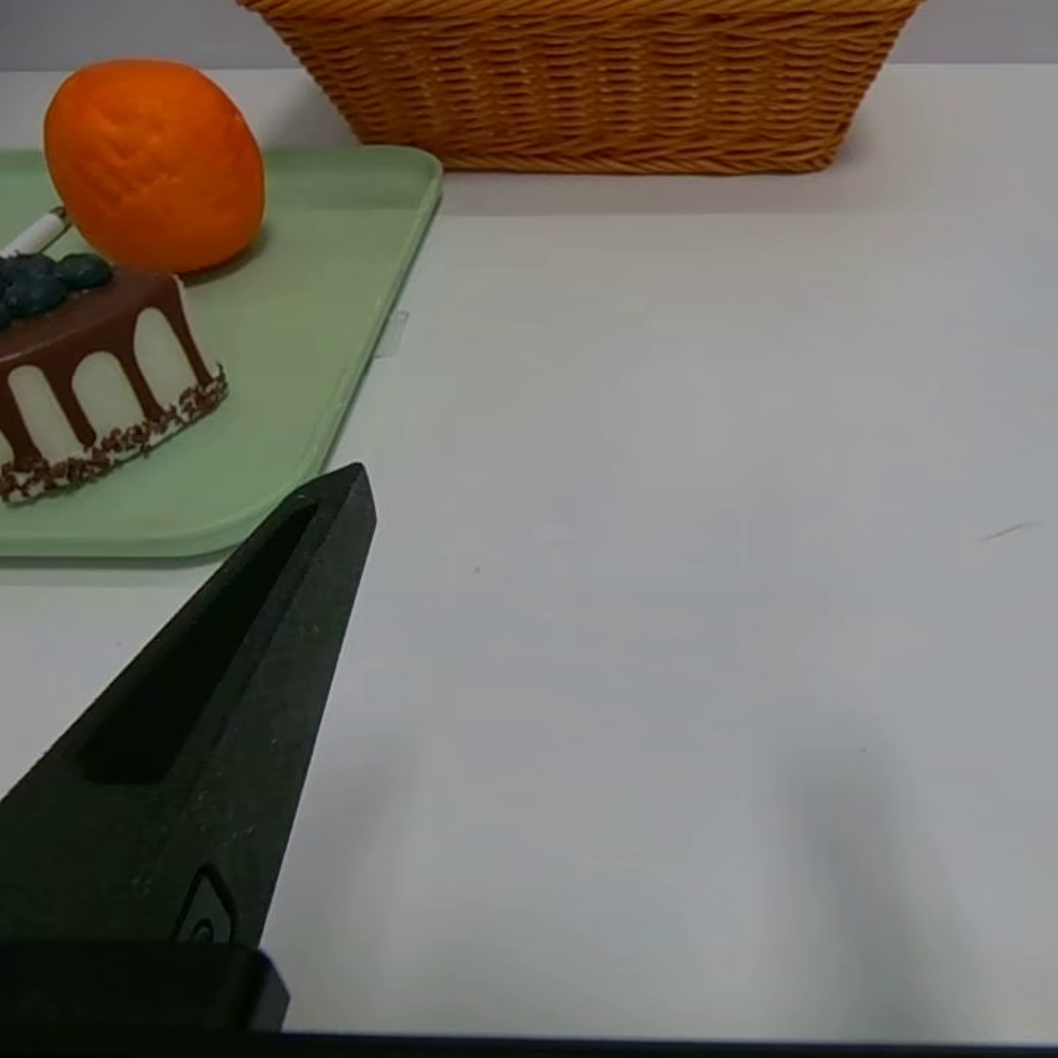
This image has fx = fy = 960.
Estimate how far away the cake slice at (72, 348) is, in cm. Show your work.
True span: about 6.4 cm
Opposite edges: (31, 256), (123, 461)
Span in the image = sqrt((123 - 31)^2 + (461 - 256)^2) = 225 px
Distance from the camera = focal length * true span / span in the image = 960 * 6.4 / 225 = 27.3 cm
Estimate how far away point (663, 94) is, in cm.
41.2
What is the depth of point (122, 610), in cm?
24.4
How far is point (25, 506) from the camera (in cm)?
27.4
